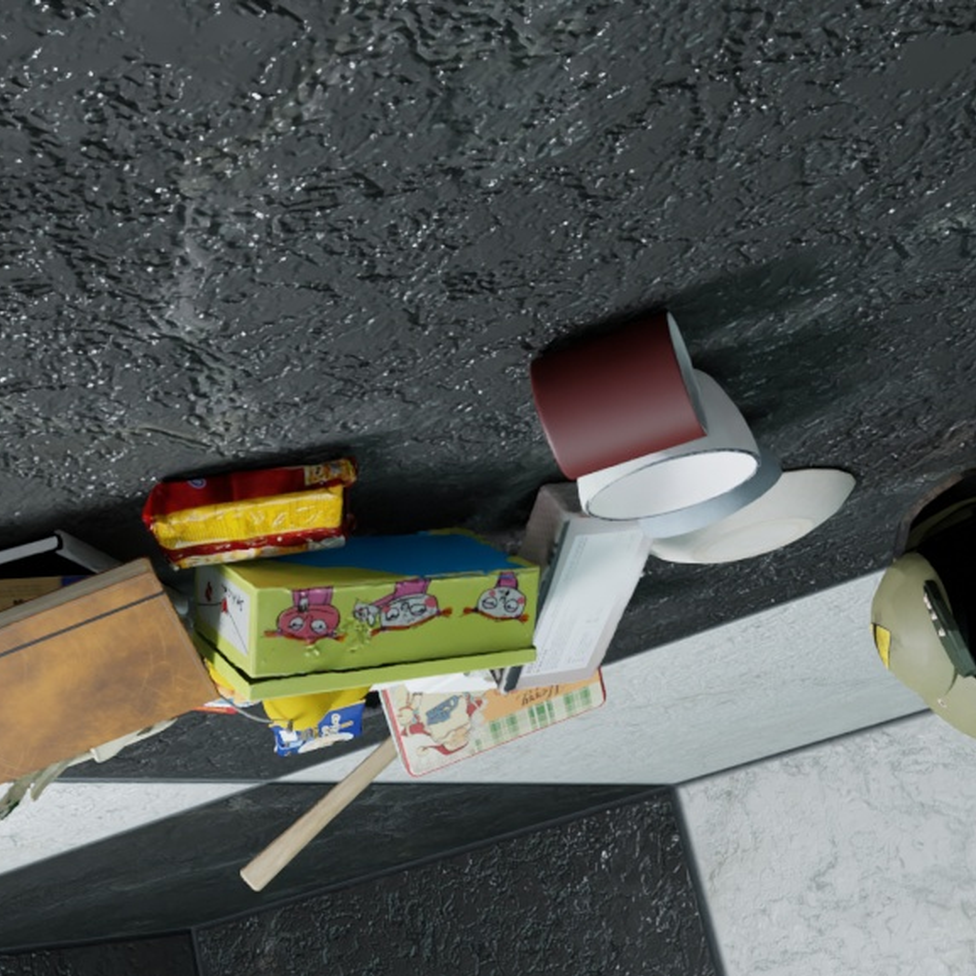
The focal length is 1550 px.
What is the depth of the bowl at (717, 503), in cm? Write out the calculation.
Edges: (655, 537), (780, 462)
True size ≈ 10.1 cm
Size in pixels = √((780 - 655)² + (537 - 462)²) = 146 px
Distance from the camera = focal length × true size / size in pixels = 1550 × 10.1 / 146 = 107.2 cm
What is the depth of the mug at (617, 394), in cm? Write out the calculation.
Edges: (539, 420), (692, 369)
True size ≈ 9.4 cm
Size in pixels = √((692 - 539)² + (420 - 369)²) = 161 px
Distance from the camera = focal length × true size / size in pixels = 1550 × 9.4 / 161 = 90.5 cm
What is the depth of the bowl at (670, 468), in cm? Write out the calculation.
Edges: (588, 513), (723, 389)
True size ≈ 11.7 cm
Size in pixels = √((723 - 588)² + (513 - 389)²) = 183 px
Distance from the camera = focal length × true size / size in pixels = 1550 × 11.7 / 183 = 99.1 cm
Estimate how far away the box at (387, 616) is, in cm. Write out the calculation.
Edges: (192, 629), (541, 581)
True size ≈ 24.7 cm
Size in pixels = √((541 - 192)² + (629 - 581)²) = 352 px
Distance from the camera = focal length × true size / size in pixels = 1550 × 24.7 / 352 = 108.8 cm
